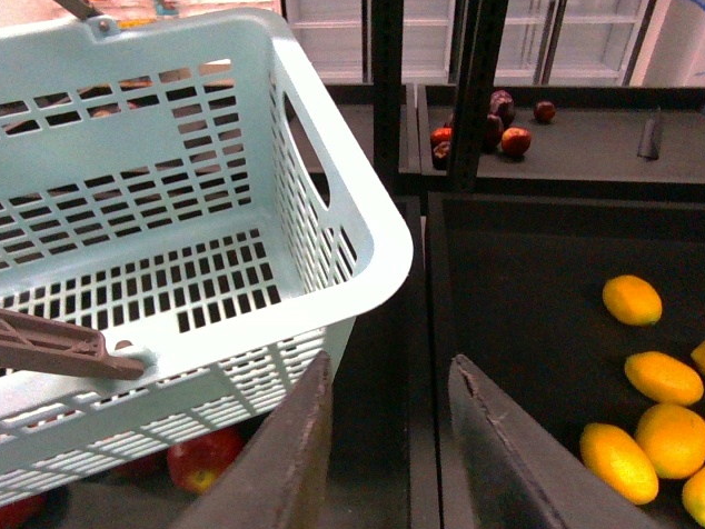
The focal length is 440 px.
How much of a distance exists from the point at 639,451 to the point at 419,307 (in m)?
0.306

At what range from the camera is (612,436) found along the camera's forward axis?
0.476 metres

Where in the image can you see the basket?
[364,253]

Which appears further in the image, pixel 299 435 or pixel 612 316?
pixel 612 316

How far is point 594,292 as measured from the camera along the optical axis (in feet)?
2.354

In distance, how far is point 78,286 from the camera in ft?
1.380

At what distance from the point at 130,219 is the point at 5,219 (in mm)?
98

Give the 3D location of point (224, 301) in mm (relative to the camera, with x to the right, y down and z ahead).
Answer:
(-122, 35, 420)

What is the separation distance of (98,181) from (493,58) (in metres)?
0.655

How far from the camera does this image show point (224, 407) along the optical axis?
0.901ft

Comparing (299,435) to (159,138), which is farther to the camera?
(159,138)

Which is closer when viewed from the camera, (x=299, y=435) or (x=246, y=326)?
(x=299, y=435)

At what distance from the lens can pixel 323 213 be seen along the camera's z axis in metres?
0.286

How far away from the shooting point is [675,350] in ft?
2.004

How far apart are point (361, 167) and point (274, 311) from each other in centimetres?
9.7

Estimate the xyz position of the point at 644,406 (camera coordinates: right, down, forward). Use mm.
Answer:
(360, 175, 539)

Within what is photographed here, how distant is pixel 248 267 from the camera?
43.4cm

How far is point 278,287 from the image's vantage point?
41.4 cm
